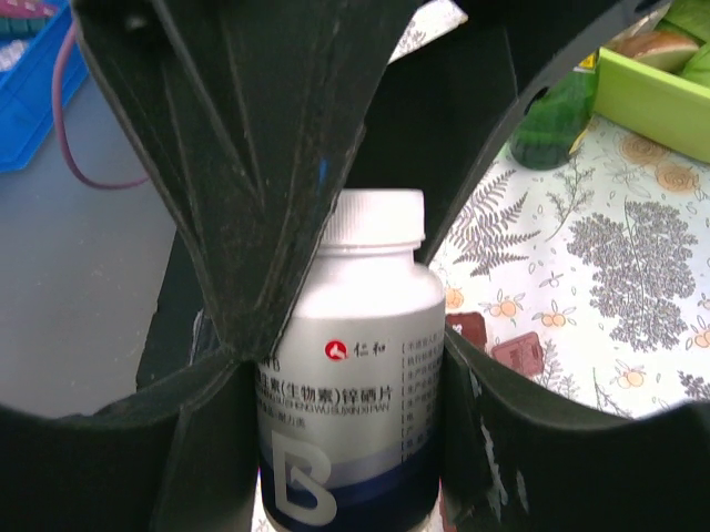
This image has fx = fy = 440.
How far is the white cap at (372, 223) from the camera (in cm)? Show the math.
Physical size ≈ 1.2 cm
Edges: (372, 190), (372, 246)
Size in pixels = 246 - 190 = 56 px
Depth = focal length × physical size / size in pixels = 440 × 1.2 / 56 = 9.4 cm
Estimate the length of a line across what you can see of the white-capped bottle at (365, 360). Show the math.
Physical size ≈ 4.1 cm
Edges: (269, 360), (440, 360)
Size in pixels = 440 - 269 = 171 px
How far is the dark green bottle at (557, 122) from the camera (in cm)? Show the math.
Physical size ≈ 10.1 cm
Edges: (528, 167), (597, 62)
Size in pixels = √((597 - 528)² + (167 - 62)²) = 126 px
Depth = focal length × physical size / size in pixels = 440 × 10.1 / 126 = 35.3 cm
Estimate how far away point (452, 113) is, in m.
0.122
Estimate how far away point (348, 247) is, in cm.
9.5
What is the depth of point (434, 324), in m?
0.103
